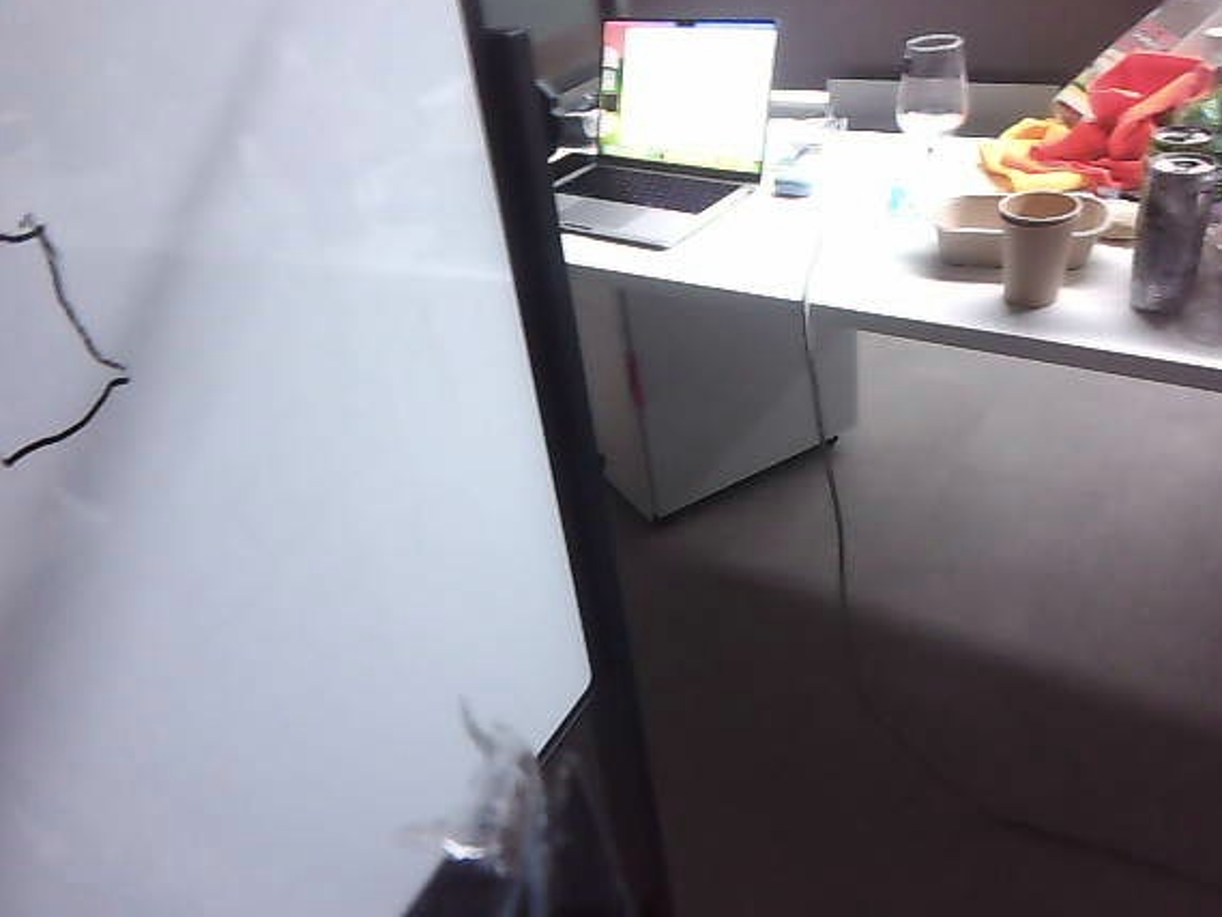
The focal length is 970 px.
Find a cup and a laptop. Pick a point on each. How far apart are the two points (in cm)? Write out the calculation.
Cup: at (1038, 217), depth ~ 94.7 cm
Laptop: at (686, 84), depth ~ 142.8 cm
Offset across the image ~ 42.6 cm
Depth offset = 142.8 - 94.7 = 48.1 cm
Total distance = sqrt(offset across the image**2 + depth offset**2) = sqrt(42.6**2 + 48.1**2) = 64.3 cm
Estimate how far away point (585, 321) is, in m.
1.80
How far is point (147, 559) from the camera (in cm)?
40.0
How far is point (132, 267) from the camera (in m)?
0.37
